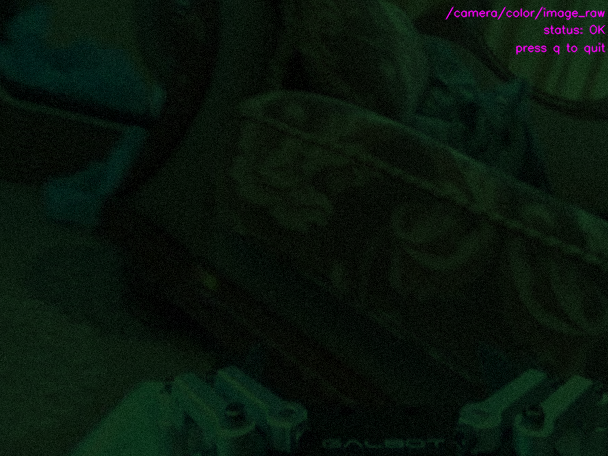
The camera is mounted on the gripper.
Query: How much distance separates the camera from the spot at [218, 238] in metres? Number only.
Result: 0.856
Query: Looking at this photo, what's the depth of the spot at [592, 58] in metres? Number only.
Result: 1.704
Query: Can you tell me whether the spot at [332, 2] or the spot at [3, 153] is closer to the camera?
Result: spot at [332, 2]
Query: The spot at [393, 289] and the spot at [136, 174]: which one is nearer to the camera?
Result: spot at [393, 289]
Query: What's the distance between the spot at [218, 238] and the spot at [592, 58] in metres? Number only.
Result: 1.674
